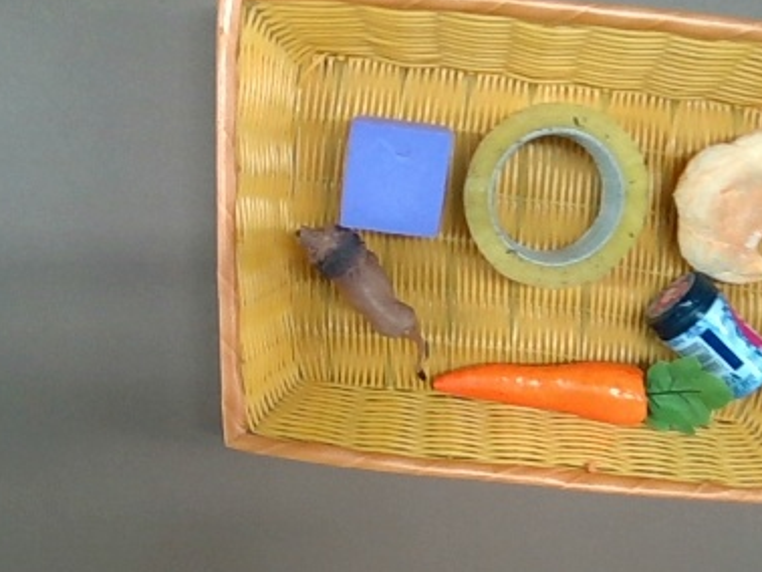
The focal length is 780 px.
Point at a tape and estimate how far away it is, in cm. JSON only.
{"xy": [597, 252], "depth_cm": 47.5}
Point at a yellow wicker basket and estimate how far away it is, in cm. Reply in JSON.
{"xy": [319, 53], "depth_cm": 48.5}
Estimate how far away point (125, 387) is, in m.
0.553
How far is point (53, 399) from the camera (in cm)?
55.6
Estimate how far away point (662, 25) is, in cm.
43.0
